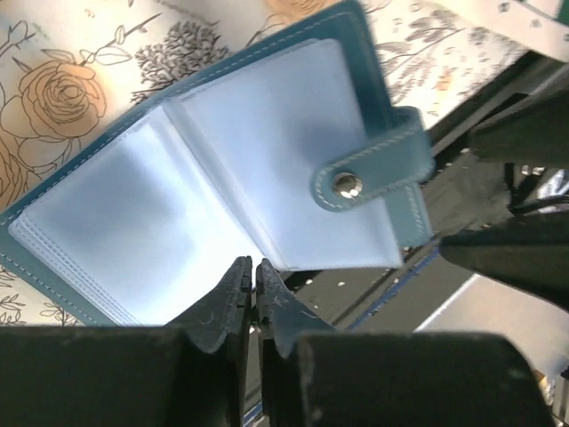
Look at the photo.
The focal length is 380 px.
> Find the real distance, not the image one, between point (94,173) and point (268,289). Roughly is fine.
3 in
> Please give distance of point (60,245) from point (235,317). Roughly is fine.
3 in
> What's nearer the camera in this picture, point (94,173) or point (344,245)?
Point (94,173)
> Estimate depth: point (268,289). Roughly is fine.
4 in
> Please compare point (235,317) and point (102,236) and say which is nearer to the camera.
Point (235,317)
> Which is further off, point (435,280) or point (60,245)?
Point (435,280)
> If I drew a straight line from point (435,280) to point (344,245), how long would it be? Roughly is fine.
7 in
